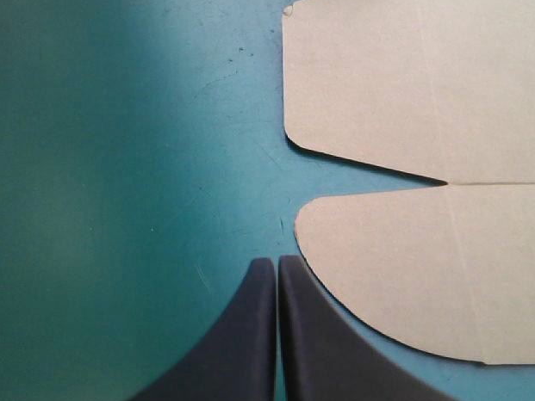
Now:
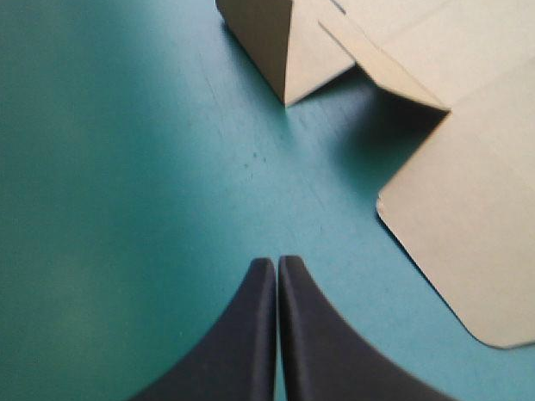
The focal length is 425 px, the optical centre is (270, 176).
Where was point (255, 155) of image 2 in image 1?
[241, 49]
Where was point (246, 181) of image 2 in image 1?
[230, 77]
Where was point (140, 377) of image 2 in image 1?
[107, 272]
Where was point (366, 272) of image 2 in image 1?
[355, 177]
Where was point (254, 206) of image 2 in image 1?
[237, 104]
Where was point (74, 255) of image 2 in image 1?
[34, 146]
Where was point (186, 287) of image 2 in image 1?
[159, 185]
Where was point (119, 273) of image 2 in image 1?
[85, 167]
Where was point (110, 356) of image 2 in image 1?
[74, 251]
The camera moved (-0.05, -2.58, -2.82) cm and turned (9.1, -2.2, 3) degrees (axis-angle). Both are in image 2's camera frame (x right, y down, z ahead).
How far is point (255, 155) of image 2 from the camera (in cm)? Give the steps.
In image 1: (241, 49)
Lens distortion: small
Corrected for the turn = (241, 49) rotated by (-9.1, 2.2, -3) degrees = (253, 121)
Disparity in y = 121 - 155 = -34 px
Pixels from centre = 121 - 176 = -55 px
Depth = (focal length * move down - pixels from centre * move ahead) / disparity = (425 * (-2.58) - (-55) * (-2.82)) / (-34) = (-1096.5 - 155.1) / (-34) = -1251.6 / (-34) = 36.8 cm
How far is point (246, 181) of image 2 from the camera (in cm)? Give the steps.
In image 1: (230, 77)
Lens distortion: small
Corrected for the turn = (230, 77) rotated by (-9.1, 2.2, -3) degrees = (244, 148)
Disparity in y = 148 - 181 = -33 px
Pixels from centre = 148 - 176 = -28 px
Depth = (focal length * move down - pixels from centre * move ahead) / disparity = (425 * (-2.58) - (-28) * (-2.82)) / (-33) = (-1096.5 - 78.96) / (-33) = -1175.46 / (-33) = 35.6 cm
